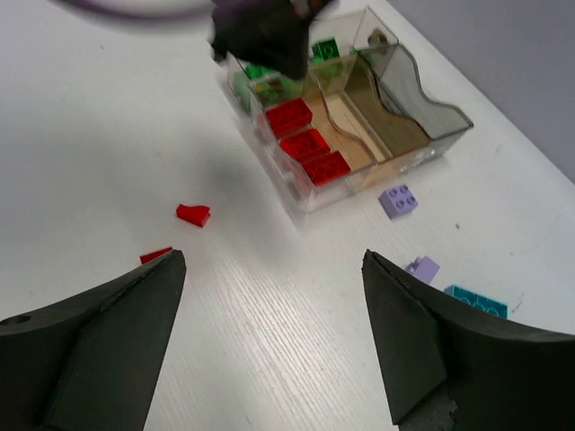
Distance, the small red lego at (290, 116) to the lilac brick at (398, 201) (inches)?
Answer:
About 7 in
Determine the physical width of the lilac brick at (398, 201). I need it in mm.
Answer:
About 37 mm
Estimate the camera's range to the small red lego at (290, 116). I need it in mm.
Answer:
About 445 mm
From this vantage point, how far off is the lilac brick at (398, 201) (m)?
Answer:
About 0.41 m
